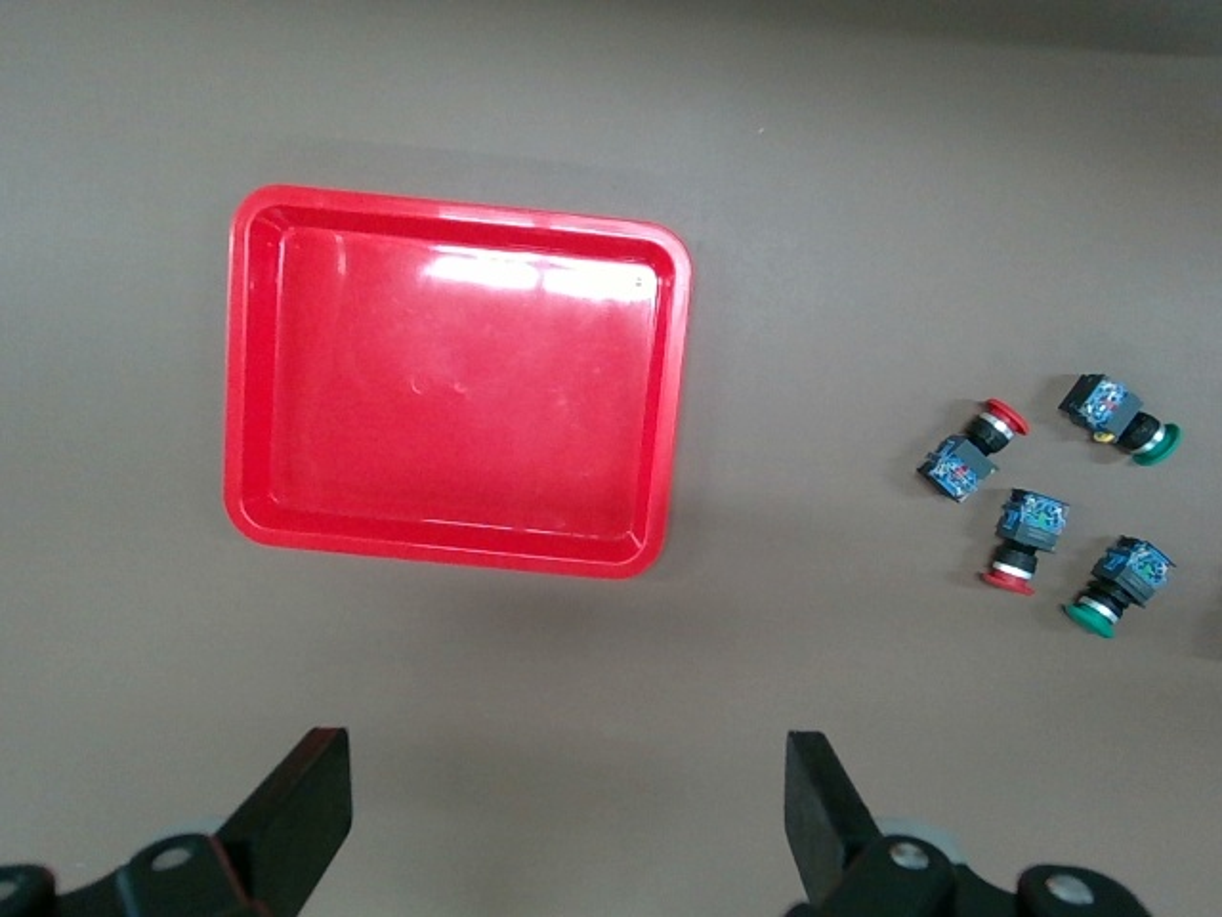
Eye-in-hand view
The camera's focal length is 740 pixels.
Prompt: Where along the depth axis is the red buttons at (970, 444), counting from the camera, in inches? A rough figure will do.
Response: It's about 22in away.

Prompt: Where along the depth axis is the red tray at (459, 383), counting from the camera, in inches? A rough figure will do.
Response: It's about 22in away.

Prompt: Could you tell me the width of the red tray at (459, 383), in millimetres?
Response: It's about 333mm across.

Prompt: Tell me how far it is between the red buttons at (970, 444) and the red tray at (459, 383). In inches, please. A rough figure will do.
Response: Somewhere around 15in.

